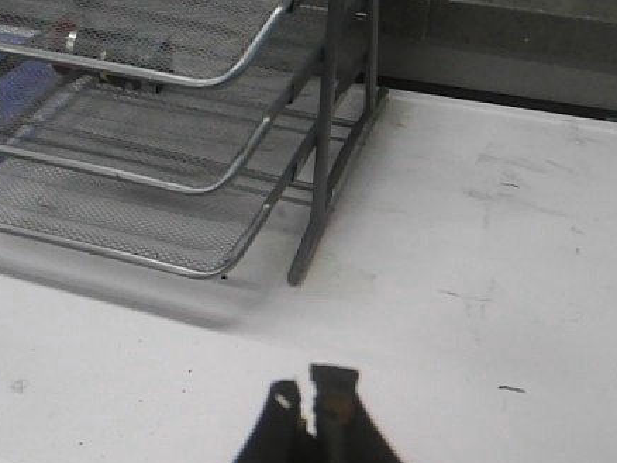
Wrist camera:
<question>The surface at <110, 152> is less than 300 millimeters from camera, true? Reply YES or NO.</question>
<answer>NO.</answer>
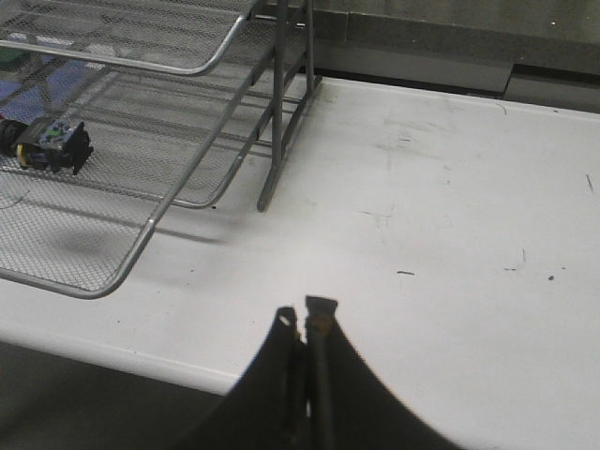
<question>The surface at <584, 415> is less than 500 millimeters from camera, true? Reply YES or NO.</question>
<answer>YES.</answer>
